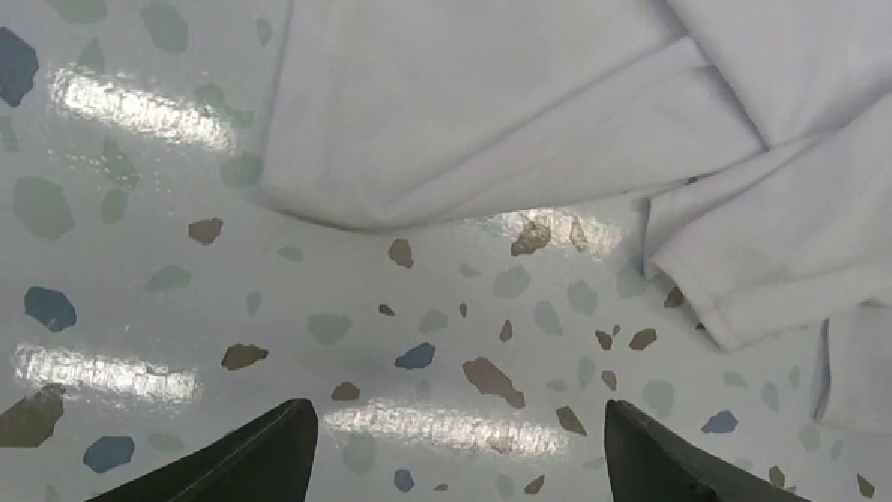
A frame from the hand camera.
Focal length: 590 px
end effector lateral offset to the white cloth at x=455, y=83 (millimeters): 4 to the left
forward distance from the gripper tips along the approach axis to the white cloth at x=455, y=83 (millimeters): 126
